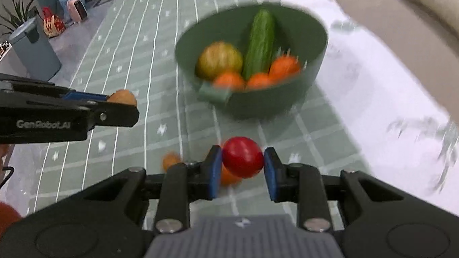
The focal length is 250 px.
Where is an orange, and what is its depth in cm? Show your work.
Pixel: (231, 78)
Opposite edges: (216, 78), (244, 82)
Apparent size = √((244 - 216)² + (82 - 78)²) = 28 px
Physical size ≈ 3.4 cm
Distance from the camera = focal length × physical size / apparent size = 250 × 3.4 / 28 = 30.4 cm
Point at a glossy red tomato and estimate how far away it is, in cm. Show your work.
Pixel: (242, 157)
Opposite edges: (242, 136), (242, 178)
Apparent size = 178 - 136 = 42 px
Physical size ≈ 2.3 cm
Distance from the camera = focal length × physical size / apparent size = 250 × 2.3 / 42 = 13.7 cm
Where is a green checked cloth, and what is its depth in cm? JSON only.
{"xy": [130, 52], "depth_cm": 48.6}
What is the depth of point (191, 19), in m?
0.54
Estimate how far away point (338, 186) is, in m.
0.09
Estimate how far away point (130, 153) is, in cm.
30.0
